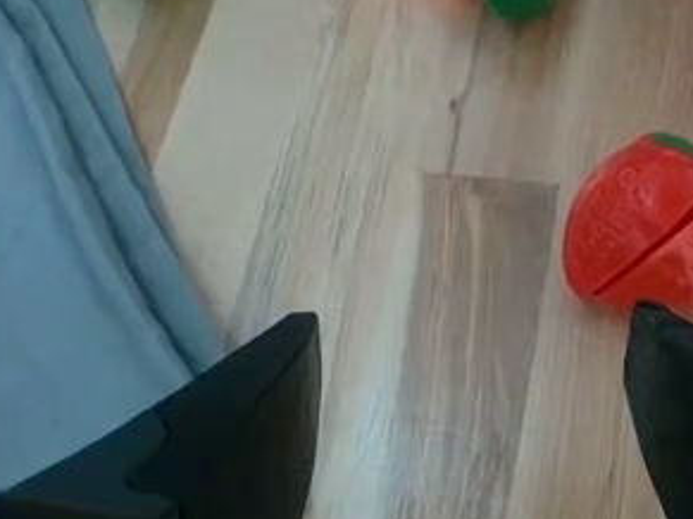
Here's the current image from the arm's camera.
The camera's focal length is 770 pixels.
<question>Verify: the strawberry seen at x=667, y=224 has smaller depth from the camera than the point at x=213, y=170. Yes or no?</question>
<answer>yes</answer>
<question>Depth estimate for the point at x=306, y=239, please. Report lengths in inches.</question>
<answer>9.2 inches</answer>
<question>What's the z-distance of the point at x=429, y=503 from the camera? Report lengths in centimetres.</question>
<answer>19.7 centimetres</answer>
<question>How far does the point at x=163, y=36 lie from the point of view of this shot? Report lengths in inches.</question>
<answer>10.9 inches</answer>
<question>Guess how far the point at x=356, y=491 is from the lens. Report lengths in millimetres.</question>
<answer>204 millimetres</answer>
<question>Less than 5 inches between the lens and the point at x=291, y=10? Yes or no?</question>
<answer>no</answer>
